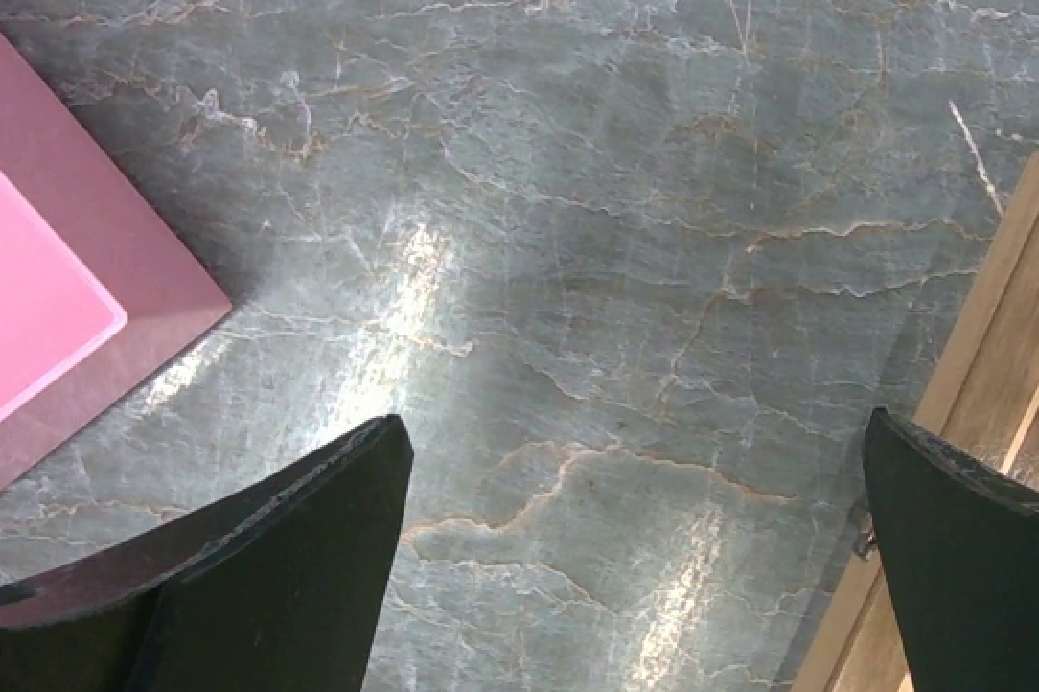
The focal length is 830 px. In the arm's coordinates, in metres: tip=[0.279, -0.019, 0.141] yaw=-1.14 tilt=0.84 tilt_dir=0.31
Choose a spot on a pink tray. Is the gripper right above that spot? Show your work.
Pink tray: at (14, 288)
Spot straight below the gripper: (587, 372)
Error right in the image ≈ -0.176 m
Error up in the image ≈ 0.028 m
Image right, in the arm's axes = (cos(yaw), sin(yaw)) = (cos(-1.14), sin(-1.14)) = (0.418, -0.909)
Image up, in the arm's axes = (-sin(yaw), cos(yaw)) = (0.909, 0.418)
Move = error right * image right + error up * image up = -0.176 * (0.418, -0.909) + 0.028 * (0.909, 0.418) = (-0.048, 0.172) m
Goal = tip + move = (0.279, -0.019) + (-0.048, 0.172) = (0.231, 0.153) m
Distance to move = sqrt((-0.048)^2 + 0.172^2) = 0.179 m
Lined up (within 0.02 m)? 0.179 >= 0.02, so no
